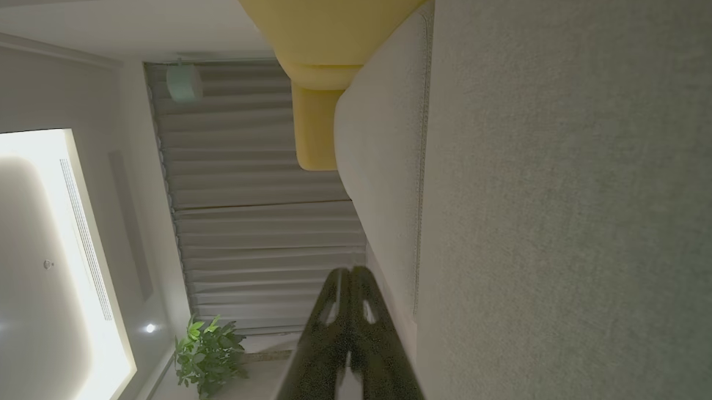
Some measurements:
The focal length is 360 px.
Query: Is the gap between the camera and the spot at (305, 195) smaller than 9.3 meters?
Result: Yes
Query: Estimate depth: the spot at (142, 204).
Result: About 3.58 meters
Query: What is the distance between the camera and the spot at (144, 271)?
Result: About 3.57 meters
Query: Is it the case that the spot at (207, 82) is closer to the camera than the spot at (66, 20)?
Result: No
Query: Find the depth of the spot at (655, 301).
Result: About 0.12 meters
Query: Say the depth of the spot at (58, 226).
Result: About 2.52 meters
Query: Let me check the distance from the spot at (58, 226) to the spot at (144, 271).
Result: About 1.18 meters
